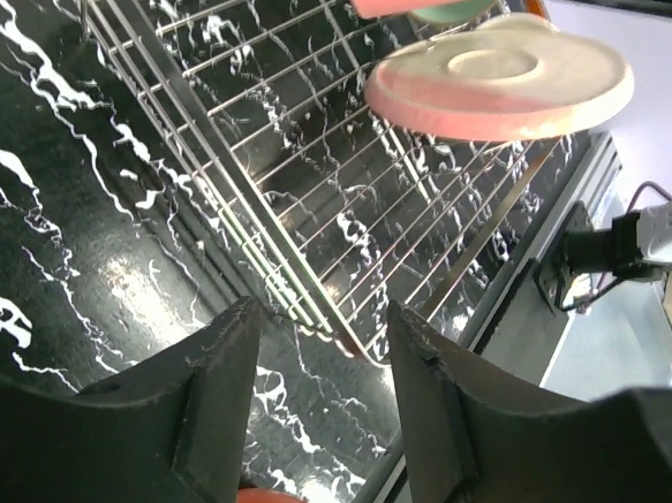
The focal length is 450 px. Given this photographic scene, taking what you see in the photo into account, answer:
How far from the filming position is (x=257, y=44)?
37.3 cm

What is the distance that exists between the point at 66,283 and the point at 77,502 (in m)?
0.264

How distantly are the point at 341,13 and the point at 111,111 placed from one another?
0.250 metres

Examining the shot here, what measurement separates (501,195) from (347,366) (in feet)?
1.067

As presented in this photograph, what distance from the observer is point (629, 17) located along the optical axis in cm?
70.1

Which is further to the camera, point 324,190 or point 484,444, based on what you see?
point 324,190

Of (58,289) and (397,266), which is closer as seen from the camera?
(58,289)

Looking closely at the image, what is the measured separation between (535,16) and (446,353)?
0.436m

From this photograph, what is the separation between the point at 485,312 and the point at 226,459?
0.487 metres

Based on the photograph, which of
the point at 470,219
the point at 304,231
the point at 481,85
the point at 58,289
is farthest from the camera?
the point at 470,219

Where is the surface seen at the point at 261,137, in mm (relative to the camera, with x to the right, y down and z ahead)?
(-61, -93, 367)

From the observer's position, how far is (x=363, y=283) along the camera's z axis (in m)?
0.423

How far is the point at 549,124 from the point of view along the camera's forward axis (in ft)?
0.961

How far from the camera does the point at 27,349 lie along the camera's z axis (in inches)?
10.09

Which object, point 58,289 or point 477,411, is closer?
point 477,411

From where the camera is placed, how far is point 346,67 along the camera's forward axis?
0.433m

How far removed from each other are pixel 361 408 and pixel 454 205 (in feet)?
0.829

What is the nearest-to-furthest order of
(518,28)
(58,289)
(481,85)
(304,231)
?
(58,289)
(481,85)
(304,231)
(518,28)

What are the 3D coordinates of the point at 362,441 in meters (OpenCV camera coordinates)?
(0.024, 0.172, 0.406)

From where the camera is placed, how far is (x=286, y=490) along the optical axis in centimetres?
35.3

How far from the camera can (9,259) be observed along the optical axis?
0.255 m

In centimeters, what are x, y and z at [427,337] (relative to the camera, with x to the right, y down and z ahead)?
(2.2, 2.1, 11.1)

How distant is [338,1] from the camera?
0.435 meters
